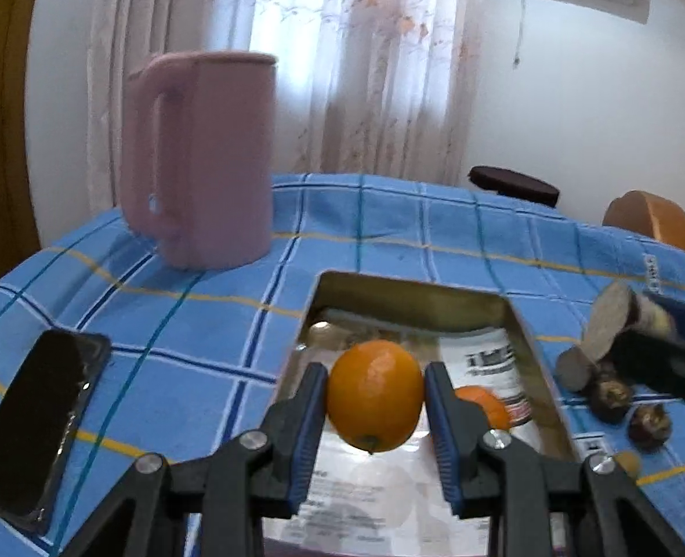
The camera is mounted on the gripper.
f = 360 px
> Is the spot at pixel column 167, row 122 or the spot at pixel column 250, row 175 the nearer one?
the spot at pixel column 167, row 122
> Which one is closer to the lens, the spot at pixel column 124, row 291 or the spot at pixel column 530, row 169, in this image?
the spot at pixel column 124, row 291
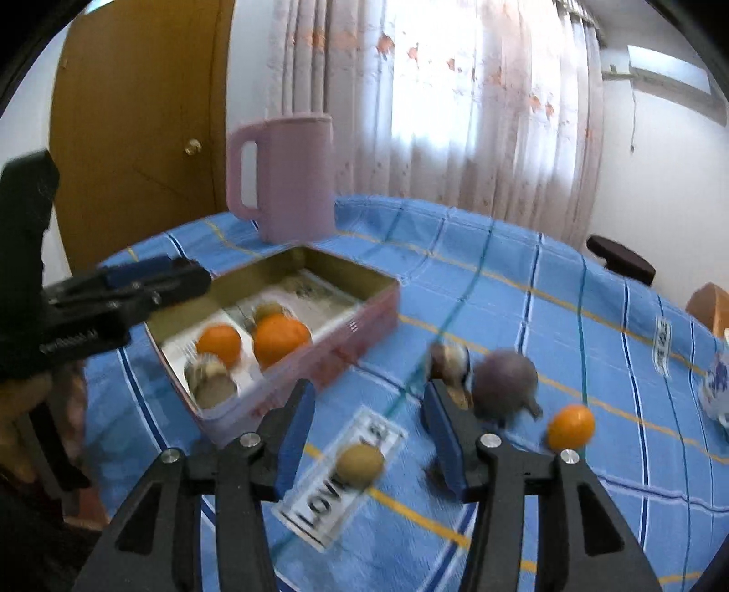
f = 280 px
> Is the spot at pixel column 474, row 284 or the spot at pixel column 371, row 101 the nearer one?
the spot at pixel column 474, row 284
> Which one is closer to the lens, the spot at pixel column 295, row 150 or the spot at pixel column 208, row 273, in this image?
the spot at pixel column 208, row 273
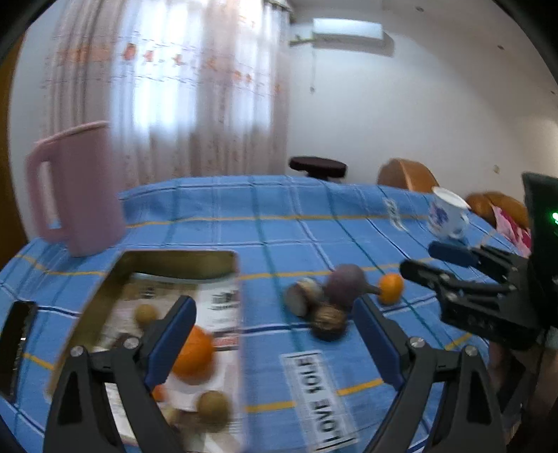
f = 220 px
> Is the spot at pixel column 259, row 147 or the spot at pixel column 408, row 171 the nearer one?
the spot at pixel column 408, row 171
> Which one is closer to the lens, the spot at pixel column 115, row 103 or the spot at pixel column 395, row 340, in this image?
the spot at pixel column 395, row 340
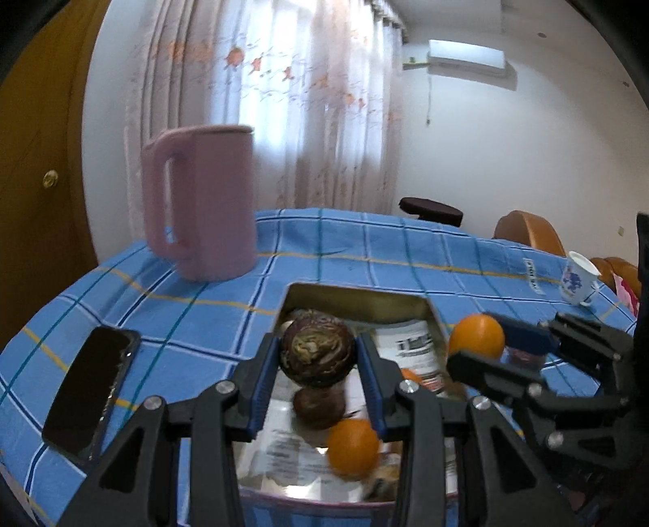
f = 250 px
> Is the spot at pixel column 344, row 145 or the spot at pixel column 381, row 404 the nearer one?
the spot at pixel column 381, row 404
> Which one is closer to the lens, the spot at pixel column 405, row 339 or the spot at pixel column 370, row 100, in this image?
the spot at pixel column 405, row 339
